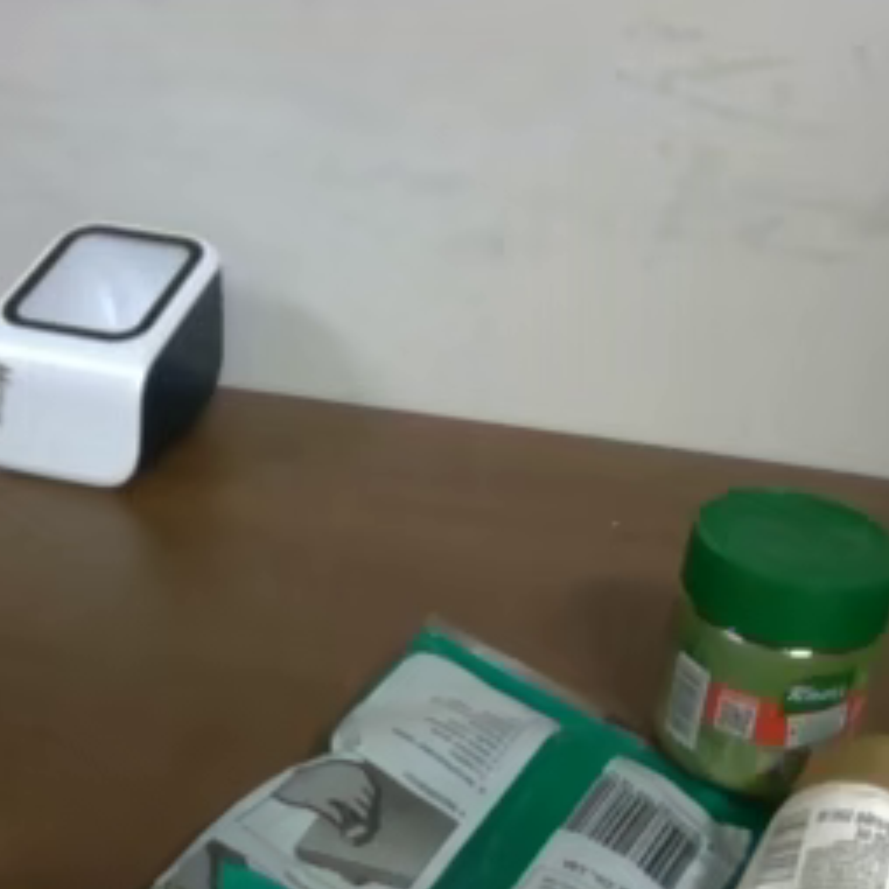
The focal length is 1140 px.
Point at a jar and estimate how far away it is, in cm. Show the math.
Pixel: (789, 558)
Opposite edges: (741, 793), (807, 495)
Size in the image = sqrt((807 - 741)^2 + (793 - 495)^2) = 305 px
Actual size: about 9.8 cm
Depth = focal length * actual size / size in the image = 1140 * 9.8 / 305 = 36.6 cm
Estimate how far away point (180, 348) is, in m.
0.536
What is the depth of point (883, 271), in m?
0.564
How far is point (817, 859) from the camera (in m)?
0.291
